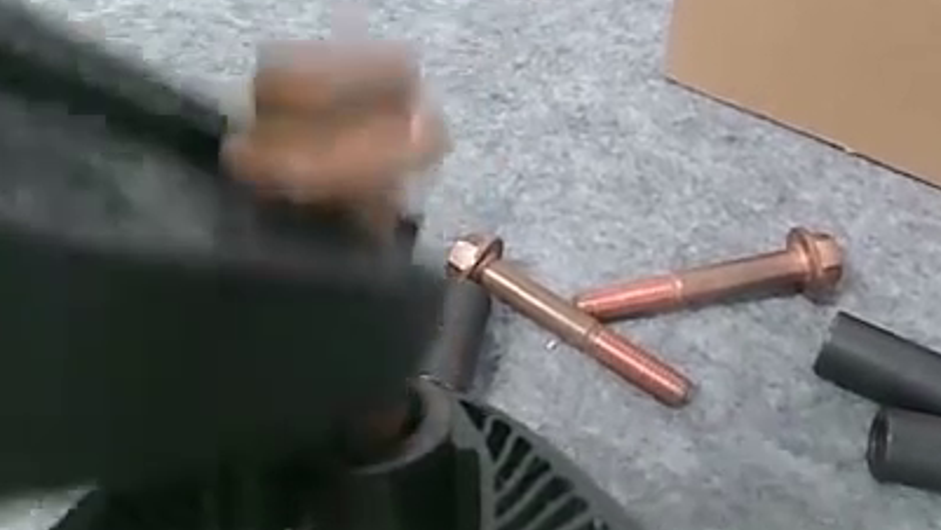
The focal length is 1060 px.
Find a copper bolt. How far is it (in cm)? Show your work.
Location: (806, 268)
Endpoints: (628, 282), (842, 260)
Apparent size = sqrt((842 - 628)^2 + (282 - 260)^2) = 215 px
Real size: about 5.9 cm
Distance from the camera = focal length * real size / apparent size = 1060 * 5.9 / 215 = 29.1 cm
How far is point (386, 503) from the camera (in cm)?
11.7
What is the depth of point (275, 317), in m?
0.093
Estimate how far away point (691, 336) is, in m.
0.297
